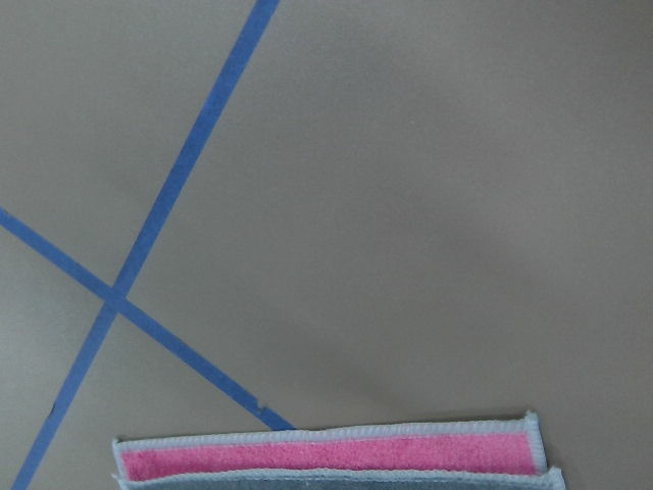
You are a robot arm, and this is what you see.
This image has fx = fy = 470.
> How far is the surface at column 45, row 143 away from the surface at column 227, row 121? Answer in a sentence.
Going straight from the surface at column 45, row 143 to the surface at column 227, row 121 covers 11.2 cm.
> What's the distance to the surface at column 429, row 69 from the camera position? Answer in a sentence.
In this image, the depth of the surface at column 429, row 69 is roughly 21.2 cm.
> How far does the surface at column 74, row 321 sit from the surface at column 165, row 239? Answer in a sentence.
The straight-line distance between the surface at column 165, row 239 and the surface at column 74, row 321 is 8.3 cm.
